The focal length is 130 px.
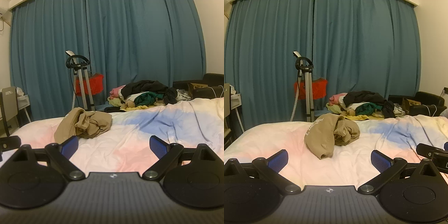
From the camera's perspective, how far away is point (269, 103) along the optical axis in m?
1.621

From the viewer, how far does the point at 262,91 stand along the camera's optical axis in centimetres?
156.0

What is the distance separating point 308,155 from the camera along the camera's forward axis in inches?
16.78

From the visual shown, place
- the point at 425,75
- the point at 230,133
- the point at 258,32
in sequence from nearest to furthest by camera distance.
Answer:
1. the point at 230,133
2. the point at 258,32
3. the point at 425,75

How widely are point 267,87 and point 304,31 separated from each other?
91.9cm

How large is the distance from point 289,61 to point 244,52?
760 mm

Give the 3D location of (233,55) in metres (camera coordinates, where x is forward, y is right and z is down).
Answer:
(1.336, -1.547, -0.890)

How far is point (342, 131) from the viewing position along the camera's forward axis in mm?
458

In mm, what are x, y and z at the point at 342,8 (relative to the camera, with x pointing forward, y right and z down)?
(1421, 110, -1522)

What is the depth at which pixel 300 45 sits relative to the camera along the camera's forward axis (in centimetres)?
152.6

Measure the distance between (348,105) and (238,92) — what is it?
1593 millimetres

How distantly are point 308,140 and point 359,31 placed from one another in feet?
5.628

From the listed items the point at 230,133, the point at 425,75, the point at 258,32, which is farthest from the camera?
the point at 425,75

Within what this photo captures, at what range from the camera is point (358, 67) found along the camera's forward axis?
1.706m

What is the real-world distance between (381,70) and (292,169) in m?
1.734

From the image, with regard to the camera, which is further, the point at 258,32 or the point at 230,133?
the point at 258,32

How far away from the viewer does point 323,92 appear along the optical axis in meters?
1.359

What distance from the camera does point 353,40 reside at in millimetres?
1591

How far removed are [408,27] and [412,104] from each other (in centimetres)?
132.0

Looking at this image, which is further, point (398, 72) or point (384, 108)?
point (398, 72)

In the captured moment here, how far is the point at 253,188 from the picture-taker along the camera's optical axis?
1.89 inches

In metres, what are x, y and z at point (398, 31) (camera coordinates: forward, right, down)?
(1.549, 0.999, -1.263)

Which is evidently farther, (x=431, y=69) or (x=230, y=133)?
(x=431, y=69)
